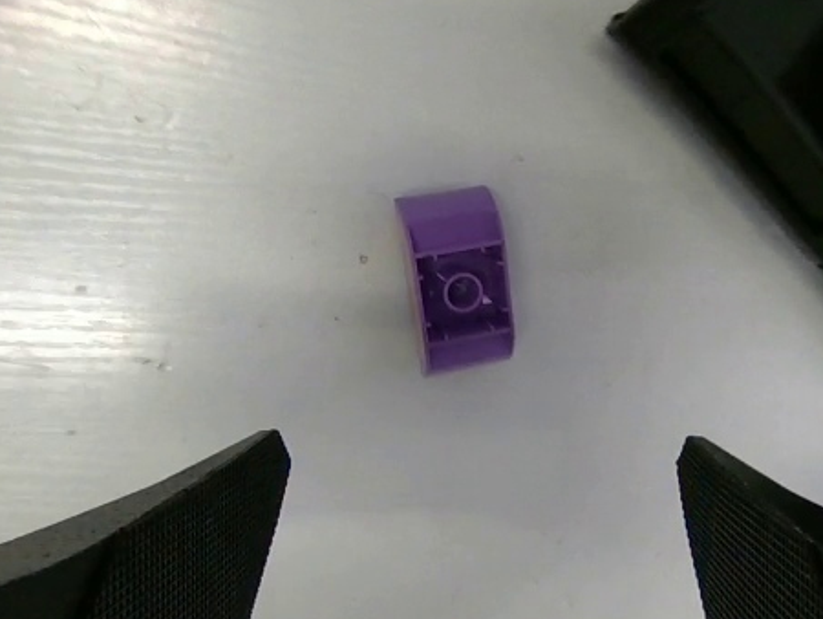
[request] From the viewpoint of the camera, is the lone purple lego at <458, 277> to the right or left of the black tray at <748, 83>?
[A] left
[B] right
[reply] A
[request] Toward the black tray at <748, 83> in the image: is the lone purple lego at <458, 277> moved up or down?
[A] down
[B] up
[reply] B
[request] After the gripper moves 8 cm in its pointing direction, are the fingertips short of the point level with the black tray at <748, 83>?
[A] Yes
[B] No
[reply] A
